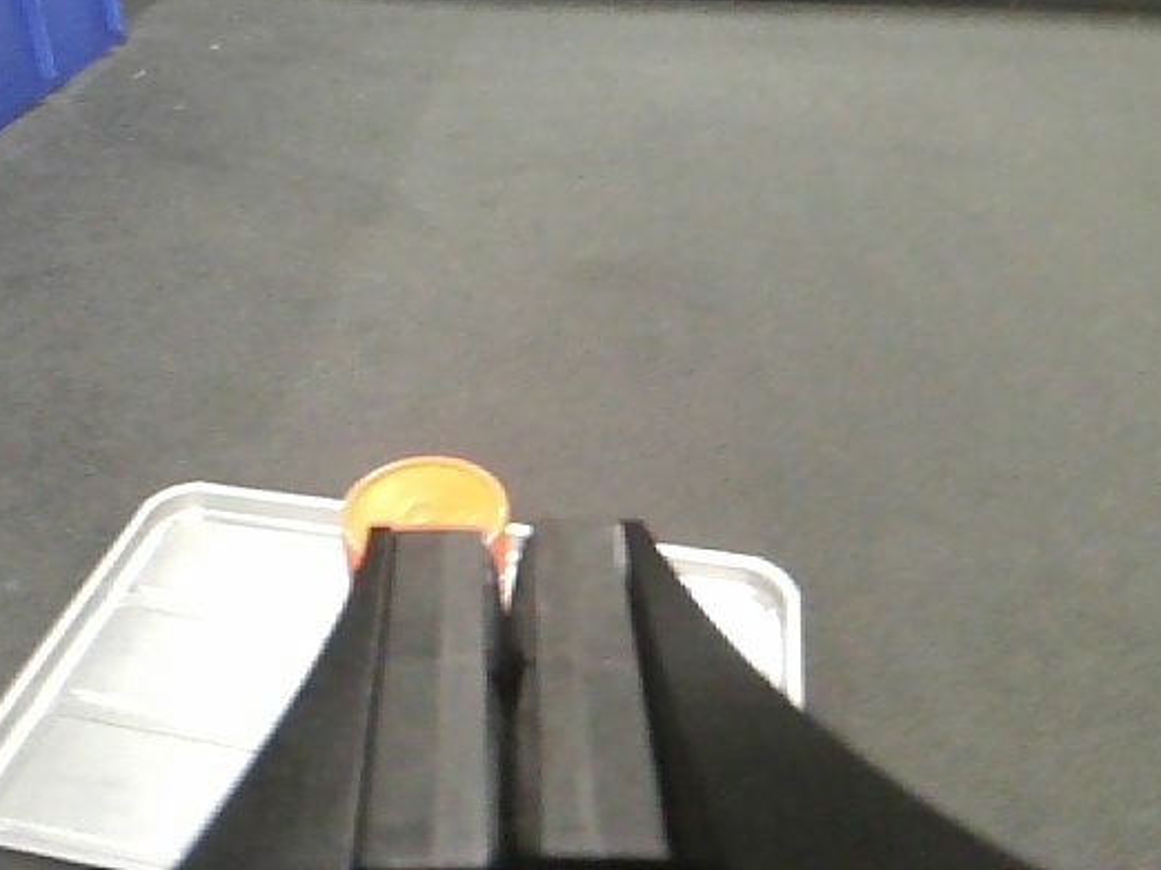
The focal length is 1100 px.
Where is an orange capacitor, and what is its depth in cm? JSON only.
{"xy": [425, 495], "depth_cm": 31.1}
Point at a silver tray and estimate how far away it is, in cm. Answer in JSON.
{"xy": [116, 713], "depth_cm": 34.5}
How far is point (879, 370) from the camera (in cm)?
48.9
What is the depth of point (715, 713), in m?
0.078
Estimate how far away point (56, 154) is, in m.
0.694
